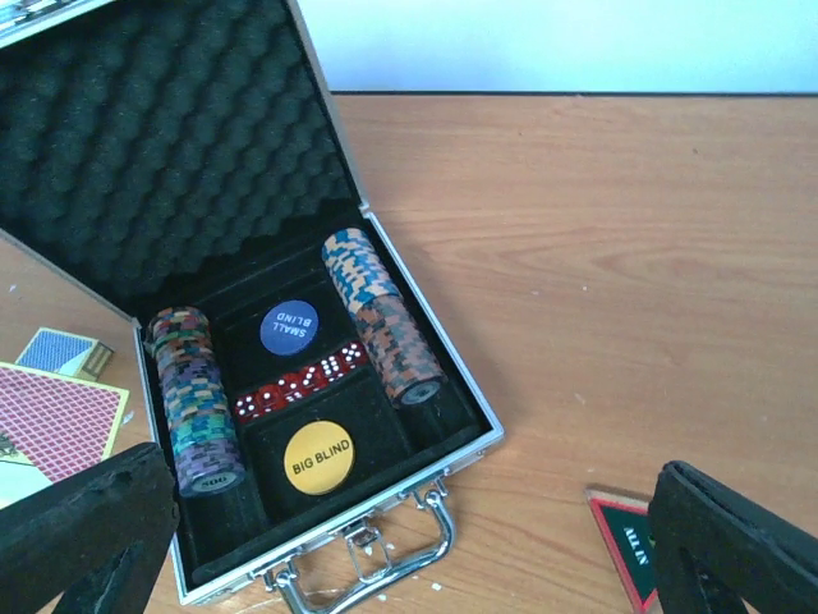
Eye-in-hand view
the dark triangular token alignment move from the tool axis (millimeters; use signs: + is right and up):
115, -169
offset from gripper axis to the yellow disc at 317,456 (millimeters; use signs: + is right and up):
-63, -164
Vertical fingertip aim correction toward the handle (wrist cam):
down
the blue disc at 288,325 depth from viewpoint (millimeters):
384
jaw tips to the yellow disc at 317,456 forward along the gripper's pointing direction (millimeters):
171
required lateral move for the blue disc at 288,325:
left
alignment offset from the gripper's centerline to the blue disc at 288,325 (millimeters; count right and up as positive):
-97, -119
